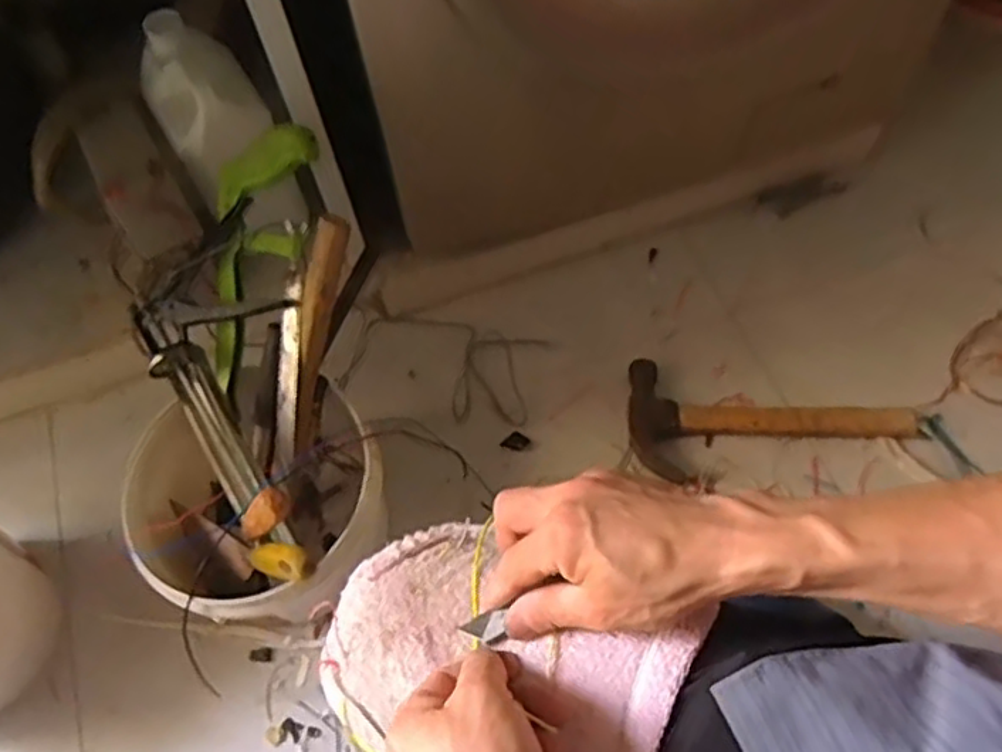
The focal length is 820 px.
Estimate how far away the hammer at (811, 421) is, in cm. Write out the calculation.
Edges: (628, 380), (923, 435)
Actual span across the line of sight ≈ 32.2 cm
Span in pixels = √((923 - 628)² + (435 - 380)²) = 300 px
Depth = focal length × actual span / span in pixels = 820 × 32.2 / 300 = 88.0 cm
